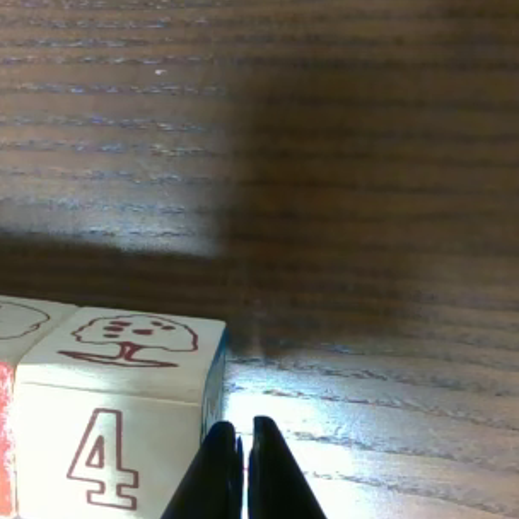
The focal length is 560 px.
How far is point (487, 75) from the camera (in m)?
0.10
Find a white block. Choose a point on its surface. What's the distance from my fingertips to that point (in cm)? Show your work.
Where the fingertips would meet: pixel (232, 467), depth ≈ 9.5 cm
White block: pixel (120, 378), depth ≈ 8.7 cm
Ahead = object depth - fingertip depth = 8.7 - 9.5 = -0.8 cm
Right of the fingertips ≈ -1.8 cm
Down from the fingertips ≈ -1.7 cm
Distance = √(ahead² + right² + down²) = √((-0.8)² + (-1.8)² + (-1.7)²) = 2.6 cm
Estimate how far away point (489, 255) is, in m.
0.10
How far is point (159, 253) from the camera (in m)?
0.11
